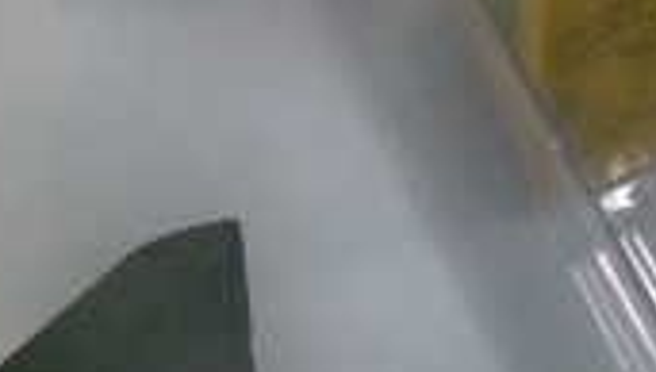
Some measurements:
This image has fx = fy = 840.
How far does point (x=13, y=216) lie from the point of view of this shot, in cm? 23.0 cm
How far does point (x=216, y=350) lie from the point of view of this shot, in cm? 9.0 cm
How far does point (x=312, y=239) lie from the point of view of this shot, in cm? 21.2 cm
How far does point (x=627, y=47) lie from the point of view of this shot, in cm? 13.3 cm
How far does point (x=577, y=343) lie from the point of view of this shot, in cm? 19.0 cm
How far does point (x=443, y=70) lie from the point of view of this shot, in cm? 21.7 cm
